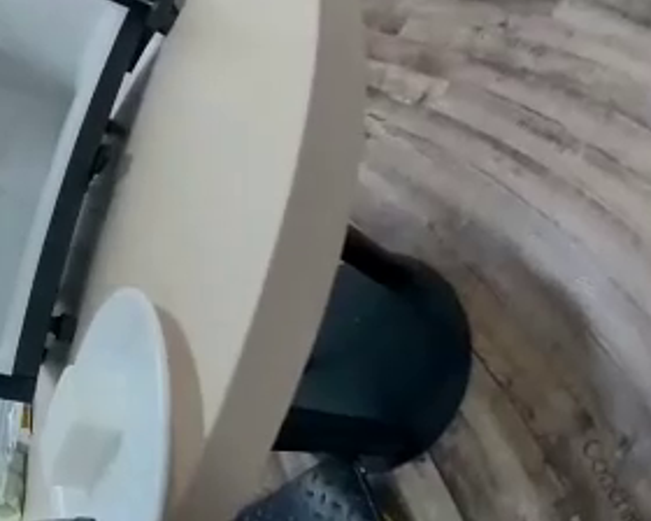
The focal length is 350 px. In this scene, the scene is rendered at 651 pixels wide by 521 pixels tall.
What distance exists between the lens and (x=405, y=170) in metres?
1.059

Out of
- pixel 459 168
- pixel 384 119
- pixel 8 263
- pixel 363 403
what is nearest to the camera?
pixel 8 263

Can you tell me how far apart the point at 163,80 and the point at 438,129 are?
2.973 ft

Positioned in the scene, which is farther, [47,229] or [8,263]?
[8,263]

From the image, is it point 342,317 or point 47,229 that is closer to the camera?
point 47,229

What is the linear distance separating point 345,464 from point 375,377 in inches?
9.49

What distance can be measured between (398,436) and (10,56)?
93.1 cm

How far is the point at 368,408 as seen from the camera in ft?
2.727

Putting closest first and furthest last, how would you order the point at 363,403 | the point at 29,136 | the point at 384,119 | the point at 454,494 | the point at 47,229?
the point at 47,229 < the point at 29,136 < the point at 454,494 < the point at 363,403 < the point at 384,119

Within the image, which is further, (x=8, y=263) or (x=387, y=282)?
(x=387, y=282)

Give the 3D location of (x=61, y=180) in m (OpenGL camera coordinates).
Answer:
(-0.203, 0.079, -0.236)

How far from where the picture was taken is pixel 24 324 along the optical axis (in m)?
0.195

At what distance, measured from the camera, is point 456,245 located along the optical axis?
2.912ft

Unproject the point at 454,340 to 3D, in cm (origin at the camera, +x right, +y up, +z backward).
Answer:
(28.1, -15.8, -78.8)

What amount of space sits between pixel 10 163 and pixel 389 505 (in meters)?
0.958

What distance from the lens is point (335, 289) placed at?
40.75 inches

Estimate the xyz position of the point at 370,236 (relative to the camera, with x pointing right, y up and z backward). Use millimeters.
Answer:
(125, 68, -1060)

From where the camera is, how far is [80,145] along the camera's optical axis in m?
0.252

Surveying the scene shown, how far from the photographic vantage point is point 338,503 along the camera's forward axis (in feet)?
2.051

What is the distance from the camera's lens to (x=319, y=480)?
2.207ft

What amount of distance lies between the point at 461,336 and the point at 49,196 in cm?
78.0

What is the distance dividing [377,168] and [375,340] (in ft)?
1.695

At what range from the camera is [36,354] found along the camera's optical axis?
197 mm
